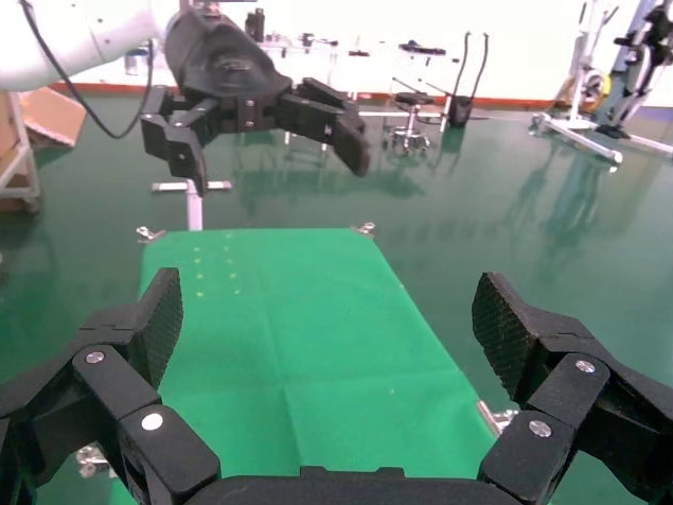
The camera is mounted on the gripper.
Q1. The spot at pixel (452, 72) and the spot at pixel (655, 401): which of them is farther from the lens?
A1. The spot at pixel (452, 72).

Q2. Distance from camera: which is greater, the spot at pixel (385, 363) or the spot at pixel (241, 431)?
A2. The spot at pixel (385, 363).

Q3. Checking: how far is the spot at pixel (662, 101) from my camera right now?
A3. 3.65 m.

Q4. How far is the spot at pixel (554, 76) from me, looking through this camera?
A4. 3.21 m.

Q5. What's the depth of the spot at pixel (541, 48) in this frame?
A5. 3.07 m.

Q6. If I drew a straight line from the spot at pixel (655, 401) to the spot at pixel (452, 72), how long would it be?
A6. 3.08 m.

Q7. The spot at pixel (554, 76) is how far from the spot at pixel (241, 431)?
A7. 3.34 m.

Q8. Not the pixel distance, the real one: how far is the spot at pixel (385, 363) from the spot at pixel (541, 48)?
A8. 3.00 m.

